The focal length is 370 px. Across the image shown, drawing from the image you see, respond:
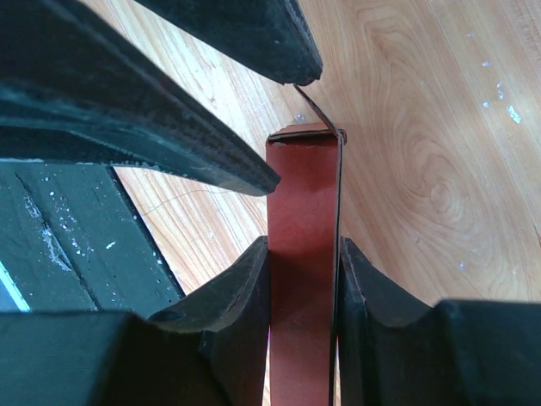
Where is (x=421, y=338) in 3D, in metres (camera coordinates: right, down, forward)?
(0.017, 0.016, 0.041)

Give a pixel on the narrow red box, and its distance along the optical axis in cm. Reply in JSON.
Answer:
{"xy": [303, 183], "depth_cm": 11.5}

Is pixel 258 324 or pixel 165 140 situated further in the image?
pixel 258 324

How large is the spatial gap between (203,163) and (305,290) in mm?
67

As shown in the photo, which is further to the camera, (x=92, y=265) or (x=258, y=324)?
(x=92, y=265)

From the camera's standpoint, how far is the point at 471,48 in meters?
0.161

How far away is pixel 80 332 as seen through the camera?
0.114 ft

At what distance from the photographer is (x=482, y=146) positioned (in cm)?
16.9

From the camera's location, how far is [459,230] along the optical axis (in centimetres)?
18.1

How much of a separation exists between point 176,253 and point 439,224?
15.7 cm

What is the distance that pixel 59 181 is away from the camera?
24.9 cm

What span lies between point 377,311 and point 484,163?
13.5 centimetres

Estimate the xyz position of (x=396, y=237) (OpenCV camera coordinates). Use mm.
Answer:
(67, 19, 192)

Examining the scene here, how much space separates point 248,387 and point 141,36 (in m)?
0.198

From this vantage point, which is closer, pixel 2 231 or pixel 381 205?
pixel 381 205

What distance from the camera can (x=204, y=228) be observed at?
0.227m

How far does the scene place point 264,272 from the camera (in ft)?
0.368

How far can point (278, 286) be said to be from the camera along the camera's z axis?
126 millimetres
